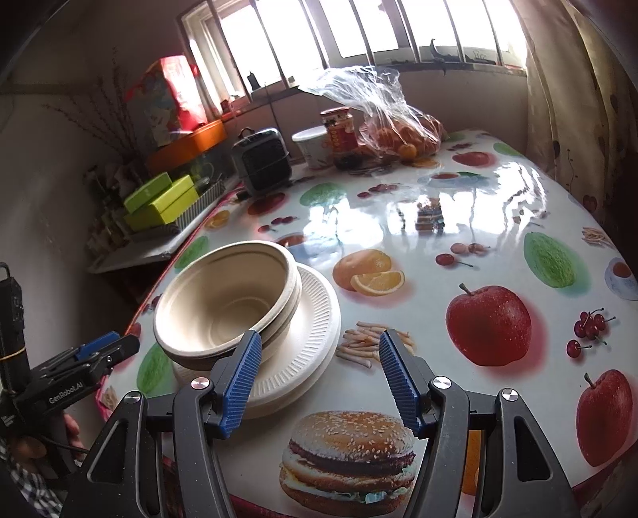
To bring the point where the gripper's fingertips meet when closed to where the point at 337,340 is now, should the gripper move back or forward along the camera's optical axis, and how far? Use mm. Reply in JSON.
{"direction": "forward", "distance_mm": 67}

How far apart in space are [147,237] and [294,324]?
2.169ft

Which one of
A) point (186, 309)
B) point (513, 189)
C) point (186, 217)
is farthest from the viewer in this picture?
point (186, 217)

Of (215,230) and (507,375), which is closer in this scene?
(507,375)

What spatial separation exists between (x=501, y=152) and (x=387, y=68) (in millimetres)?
325

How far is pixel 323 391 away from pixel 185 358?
0.106 m

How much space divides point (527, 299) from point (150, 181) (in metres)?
0.805

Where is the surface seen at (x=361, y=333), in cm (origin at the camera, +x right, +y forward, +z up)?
(3.8, 20.8, -5.4)

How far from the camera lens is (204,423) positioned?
61 mm

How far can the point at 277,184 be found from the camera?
1.718 feet

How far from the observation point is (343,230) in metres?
0.330

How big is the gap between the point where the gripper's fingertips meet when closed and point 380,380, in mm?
78

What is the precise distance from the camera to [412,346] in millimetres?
183

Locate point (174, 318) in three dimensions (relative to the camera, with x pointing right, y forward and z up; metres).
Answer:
(-0.129, 0.190, -0.042)

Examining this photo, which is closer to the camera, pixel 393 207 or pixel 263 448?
pixel 263 448

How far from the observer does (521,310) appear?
164 mm

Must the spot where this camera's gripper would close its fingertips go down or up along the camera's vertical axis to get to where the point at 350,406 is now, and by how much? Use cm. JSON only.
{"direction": "down", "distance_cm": 6.4}

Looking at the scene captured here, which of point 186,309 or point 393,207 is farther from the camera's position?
point 393,207

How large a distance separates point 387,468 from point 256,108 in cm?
91.4

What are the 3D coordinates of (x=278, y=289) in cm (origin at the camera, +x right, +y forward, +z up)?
(-3.5, 21.0, -1.5)

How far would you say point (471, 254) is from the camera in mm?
230

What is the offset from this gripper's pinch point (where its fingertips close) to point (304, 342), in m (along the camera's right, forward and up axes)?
(-0.013, 0.071, -0.023)

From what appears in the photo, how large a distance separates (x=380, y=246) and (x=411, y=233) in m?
0.044

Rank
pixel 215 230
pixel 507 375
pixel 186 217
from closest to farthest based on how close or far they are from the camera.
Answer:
pixel 507 375
pixel 215 230
pixel 186 217

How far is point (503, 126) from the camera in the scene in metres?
0.498

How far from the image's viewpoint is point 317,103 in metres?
0.638

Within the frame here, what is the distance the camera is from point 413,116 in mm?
423
